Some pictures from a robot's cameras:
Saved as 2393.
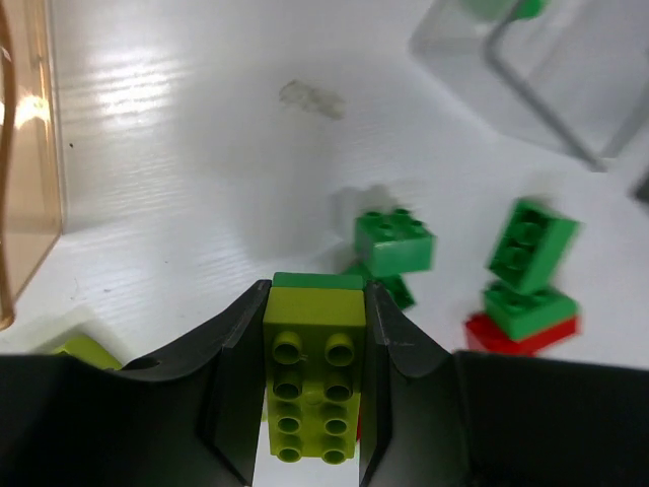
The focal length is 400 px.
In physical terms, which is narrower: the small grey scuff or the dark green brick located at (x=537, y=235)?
the small grey scuff
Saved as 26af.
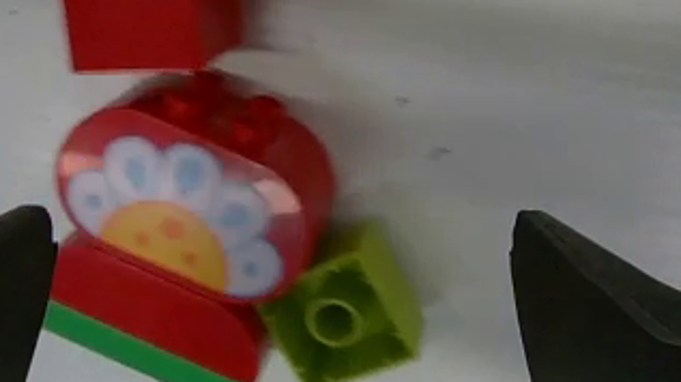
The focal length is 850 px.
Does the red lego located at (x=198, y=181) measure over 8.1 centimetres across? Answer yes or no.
no
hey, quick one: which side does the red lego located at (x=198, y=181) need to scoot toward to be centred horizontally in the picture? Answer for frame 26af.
right
